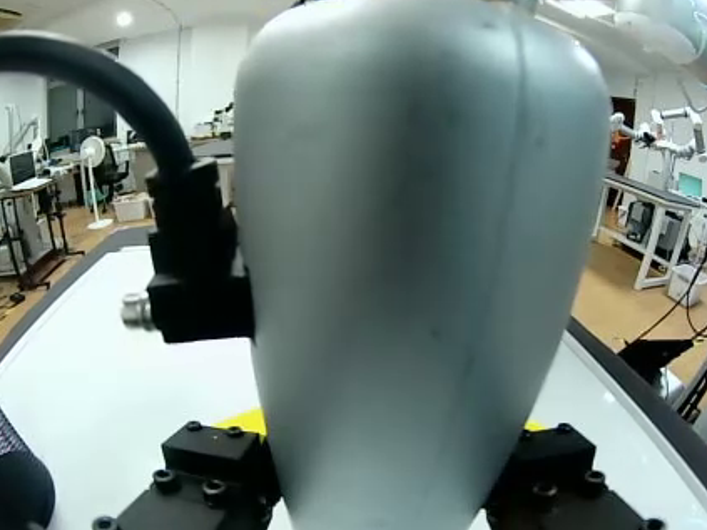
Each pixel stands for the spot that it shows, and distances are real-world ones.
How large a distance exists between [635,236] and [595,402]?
375.4cm

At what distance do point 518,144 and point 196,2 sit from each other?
4.782 metres

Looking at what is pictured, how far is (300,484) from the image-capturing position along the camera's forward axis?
0.070 m

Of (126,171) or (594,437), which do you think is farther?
(126,171)

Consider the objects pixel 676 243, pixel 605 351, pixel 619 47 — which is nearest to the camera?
pixel 605 351

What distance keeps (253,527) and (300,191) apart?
0.079m

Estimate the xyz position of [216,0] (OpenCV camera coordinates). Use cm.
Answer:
(-171.9, -316.5, 313.8)

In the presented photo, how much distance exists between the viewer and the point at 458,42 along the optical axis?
0.034 m

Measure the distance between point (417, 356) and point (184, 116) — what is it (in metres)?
5.342

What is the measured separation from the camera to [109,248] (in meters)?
0.499

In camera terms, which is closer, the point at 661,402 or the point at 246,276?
the point at 246,276

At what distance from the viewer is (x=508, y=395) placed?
5.4 cm

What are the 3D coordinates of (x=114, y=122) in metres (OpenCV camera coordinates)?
(-3.683, -2.173, 4.180)

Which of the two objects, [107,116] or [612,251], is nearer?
[612,251]

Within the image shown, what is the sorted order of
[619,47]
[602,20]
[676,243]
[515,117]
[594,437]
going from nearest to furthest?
[515,117], [594,437], [676,243], [602,20], [619,47]

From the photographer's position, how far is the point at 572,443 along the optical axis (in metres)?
0.068

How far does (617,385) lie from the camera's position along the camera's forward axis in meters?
0.231

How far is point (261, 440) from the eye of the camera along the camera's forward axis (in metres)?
0.085

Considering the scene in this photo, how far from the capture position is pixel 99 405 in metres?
0.202

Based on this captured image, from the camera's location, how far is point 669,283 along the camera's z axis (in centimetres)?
206.5

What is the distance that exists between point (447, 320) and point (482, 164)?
0.021 m

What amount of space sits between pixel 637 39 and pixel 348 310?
5275 mm

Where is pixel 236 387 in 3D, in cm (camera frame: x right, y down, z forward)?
(-8.8, 8.9, 24.1)
